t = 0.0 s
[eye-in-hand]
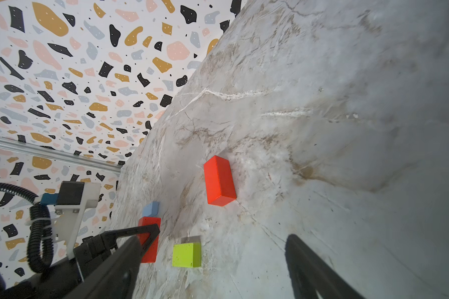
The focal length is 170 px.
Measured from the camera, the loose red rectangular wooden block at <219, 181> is 8.9 inches away.
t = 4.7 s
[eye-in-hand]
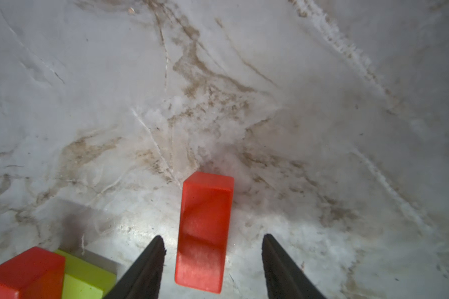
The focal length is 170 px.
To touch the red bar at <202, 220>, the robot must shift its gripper 0.2 inches to the left, 0.2 inches up and 0.4 inches forward.
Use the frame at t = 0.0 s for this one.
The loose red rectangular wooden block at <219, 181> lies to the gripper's right.
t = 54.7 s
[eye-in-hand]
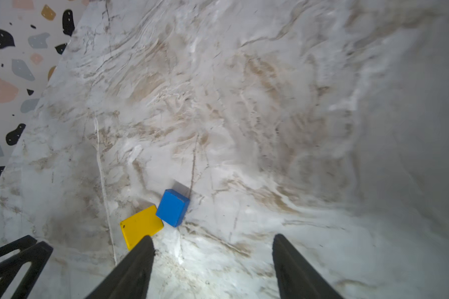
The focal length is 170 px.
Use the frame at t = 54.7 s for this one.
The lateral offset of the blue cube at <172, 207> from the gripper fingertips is 1.8 inches to the left.
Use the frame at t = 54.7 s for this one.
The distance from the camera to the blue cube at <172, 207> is 7.6 inches.
